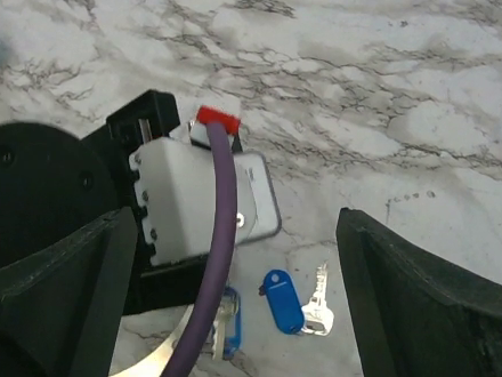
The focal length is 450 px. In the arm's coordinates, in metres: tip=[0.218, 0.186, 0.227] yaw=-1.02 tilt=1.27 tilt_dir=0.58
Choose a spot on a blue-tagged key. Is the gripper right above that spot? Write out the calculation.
Blue-tagged key: at (283, 302)
Going straight down, the gripper lands at: (269, 294)
Offset right in the image ≈ 0.010 m
Offset up in the image ≈ -0.006 m
Image right, in the arm's axes = (cos(yaw), sin(yaw)) = (cos(-1.02), sin(-1.02)) = (0.523, -0.852)
Image up, in the arm's axes = (-sin(yaw), cos(yaw)) = (0.852, 0.523)
Move = offset right × image right + offset up × image up = 0.010 × (0.523, -0.852) + (-0.006) × (0.852, 0.523) = (0.000, -0.012) m
New position = tip + move = (0.218, 0.186) + (0.000, -0.012) = (0.218, 0.174) m
Distance to move = √(0.000² + (-0.012)²) = 0.012 m
Lined up (within 0.02 m)? 0.012 < 0.02, so yes
